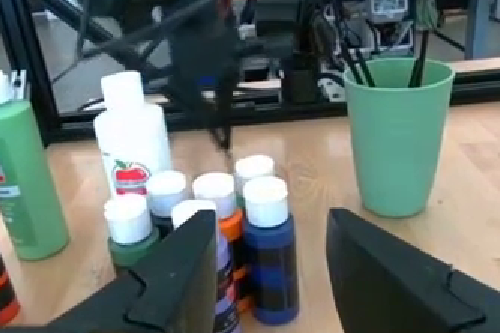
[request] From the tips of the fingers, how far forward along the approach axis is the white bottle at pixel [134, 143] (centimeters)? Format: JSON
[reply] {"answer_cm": 21.0}
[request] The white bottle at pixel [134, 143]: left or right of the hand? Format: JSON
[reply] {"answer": "left"}
